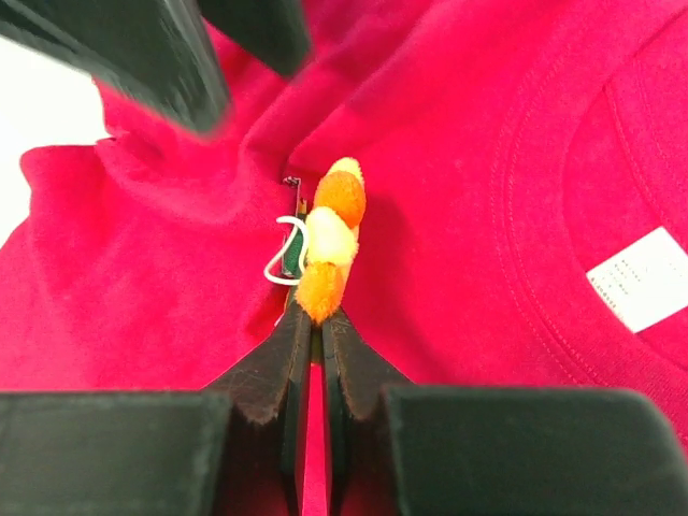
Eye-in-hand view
Query: Where along the depth axis is pixel (300,242), counting from the camera?
Result: approximately 0.15 meters
Query: how far away is pixel (647,48) from the camera in this shot
Result: approximately 0.16 meters
Query: So how far is pixel (647,48) from pixel (294,166)?
Result: approximately 0.14 meters
Query: Looking at this photo, what's the depth of pixel (395,287)?
Result: approximately 0.19 meters
Query: Depth to pixel (51,485), please.
Result: approximately 0.03 meters
